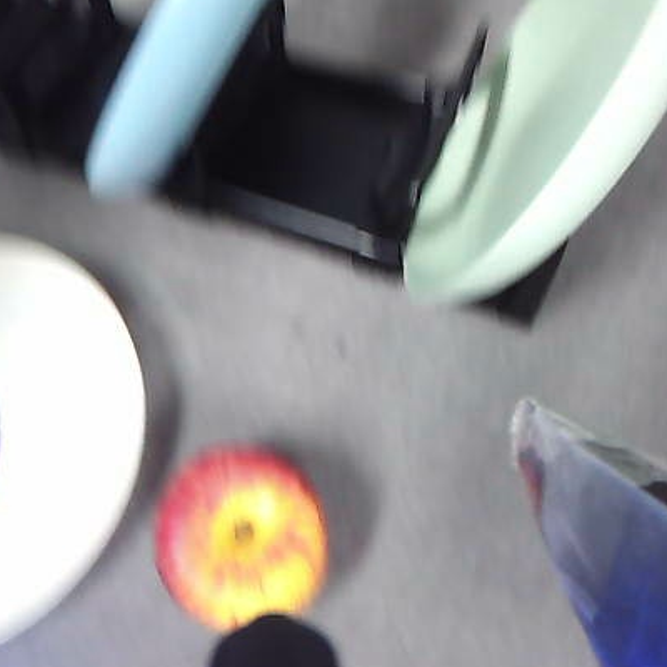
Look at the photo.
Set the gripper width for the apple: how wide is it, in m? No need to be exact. To fit around the apple, the fingers should spread 0.07 m.
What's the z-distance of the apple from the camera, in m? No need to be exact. The apple appears at a camera distance of 0.29 m.
